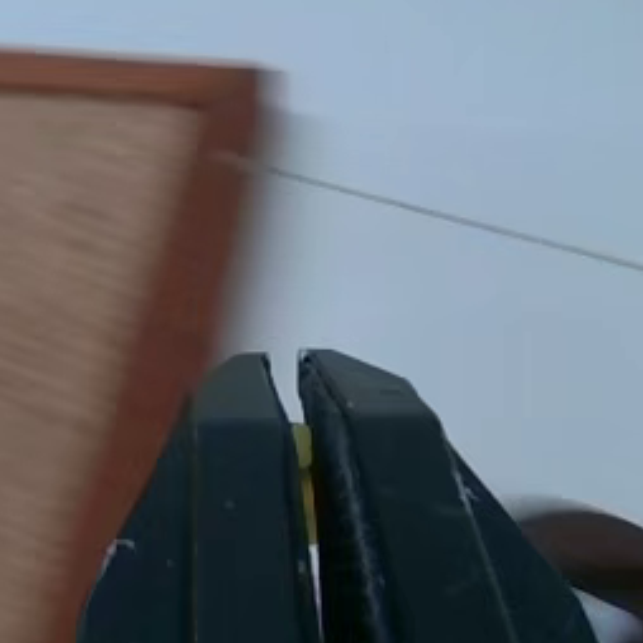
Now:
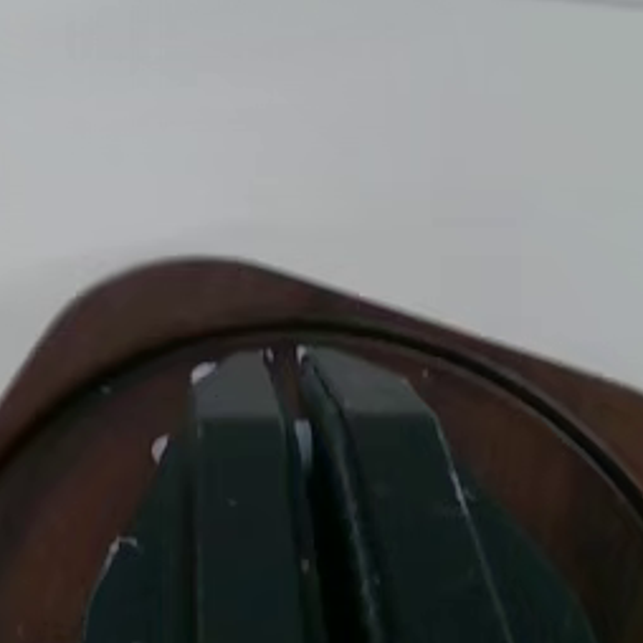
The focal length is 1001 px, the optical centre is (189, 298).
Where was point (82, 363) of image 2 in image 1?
hidden
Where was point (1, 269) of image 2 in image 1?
hidden
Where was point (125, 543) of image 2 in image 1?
on the gripper
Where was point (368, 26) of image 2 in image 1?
out of view
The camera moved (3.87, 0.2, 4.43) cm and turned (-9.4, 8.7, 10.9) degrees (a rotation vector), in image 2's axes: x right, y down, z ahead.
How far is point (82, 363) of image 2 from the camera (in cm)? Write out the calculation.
Match in image 1: hidden, so can't triangulate
Depth by eye ≈ 12.5 cm
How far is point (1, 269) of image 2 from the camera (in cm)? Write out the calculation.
Match in image 1: hidden, so can't triangulate
Depth by eye ≈ 14.8 cm
